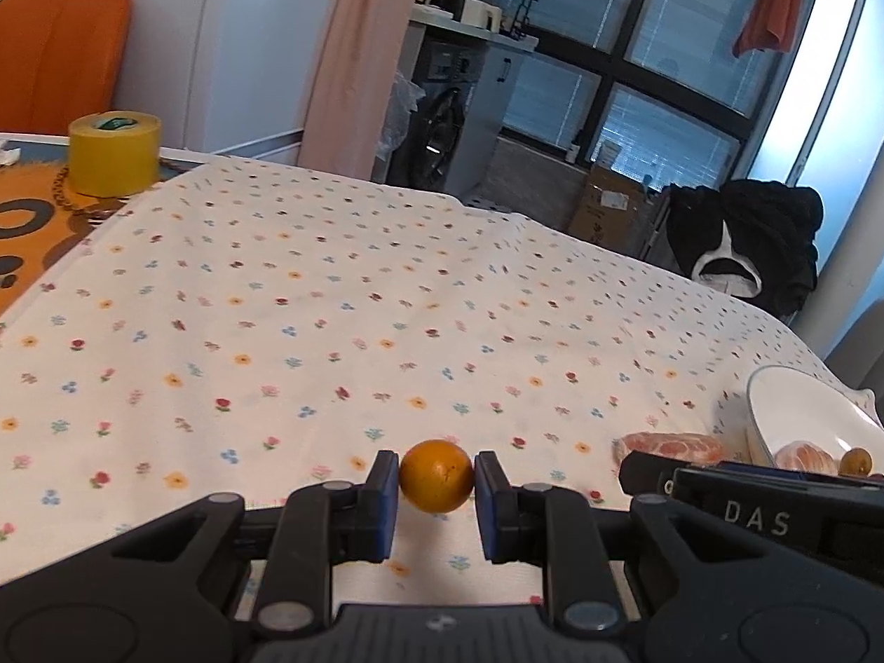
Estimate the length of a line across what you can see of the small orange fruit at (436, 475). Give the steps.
Physical size ≈ 2.1 cm
Endpoints: (436, 439), (436, 514)
Apparent size = 514 - 439 = 75 px
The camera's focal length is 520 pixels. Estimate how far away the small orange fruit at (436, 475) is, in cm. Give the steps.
Depth = focal length * physical size / apparent size = 520 * 2.1 / 75 = 14.6 cm
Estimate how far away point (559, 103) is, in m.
2.579
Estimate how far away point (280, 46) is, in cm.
85.7
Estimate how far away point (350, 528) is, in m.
0.099
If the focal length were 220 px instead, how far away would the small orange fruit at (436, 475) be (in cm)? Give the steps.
Depth = focal length * physical size / apparent size = 220 * 2.1 / 75 = 6.2 cm
